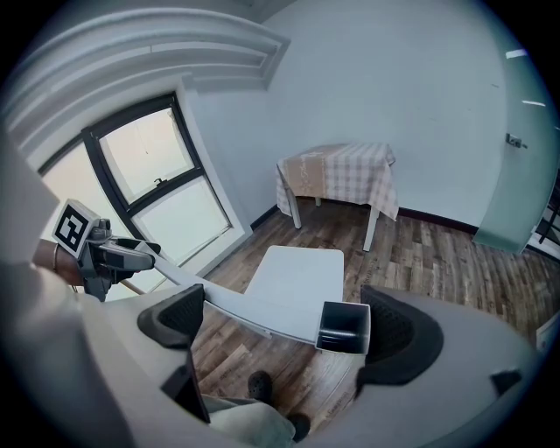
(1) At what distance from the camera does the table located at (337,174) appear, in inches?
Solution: Somewhere near 30.8 inches.
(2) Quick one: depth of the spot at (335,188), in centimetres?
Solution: 84.6 centimetres from the camera.
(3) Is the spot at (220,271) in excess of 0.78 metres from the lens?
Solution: yes
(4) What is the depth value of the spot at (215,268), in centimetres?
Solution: The depth is 129.9 centimetres.
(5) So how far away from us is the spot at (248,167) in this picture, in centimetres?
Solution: I'd estimate 139.7 centimetres.
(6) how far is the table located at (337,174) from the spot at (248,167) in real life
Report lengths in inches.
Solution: approx 38.8 inches
